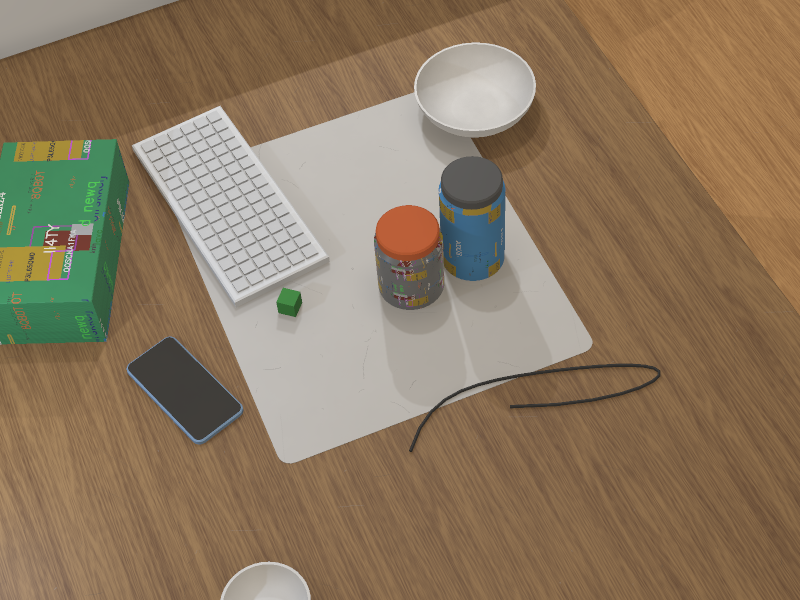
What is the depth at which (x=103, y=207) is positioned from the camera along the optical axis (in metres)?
1.803

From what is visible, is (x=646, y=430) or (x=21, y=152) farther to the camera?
(x=21, y=152)

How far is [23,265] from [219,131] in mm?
340

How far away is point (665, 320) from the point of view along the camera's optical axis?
5.799 ft

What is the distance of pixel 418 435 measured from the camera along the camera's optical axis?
168.8 cm

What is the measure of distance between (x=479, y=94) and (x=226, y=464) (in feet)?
2.065

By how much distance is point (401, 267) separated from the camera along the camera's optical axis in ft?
5.642

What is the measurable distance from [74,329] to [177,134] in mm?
328

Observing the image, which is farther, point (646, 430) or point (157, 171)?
point (157, 171)

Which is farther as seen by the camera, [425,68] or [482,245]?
[425,68]

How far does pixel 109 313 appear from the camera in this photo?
1806mm

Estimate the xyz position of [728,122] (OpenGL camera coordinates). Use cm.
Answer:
(63.9, 34.5, -290.8)

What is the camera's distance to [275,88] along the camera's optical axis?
6.632ft

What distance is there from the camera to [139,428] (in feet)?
5.628

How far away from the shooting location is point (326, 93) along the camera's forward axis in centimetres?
201.1

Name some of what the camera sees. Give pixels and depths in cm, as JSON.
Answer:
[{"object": "block", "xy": [289, 302], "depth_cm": 178.1}, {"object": "keyboard", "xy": [230, 206], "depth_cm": 188.0}]

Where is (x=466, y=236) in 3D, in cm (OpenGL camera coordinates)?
(7.7, 7.4, -173.8)

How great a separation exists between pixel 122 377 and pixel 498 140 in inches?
22.68
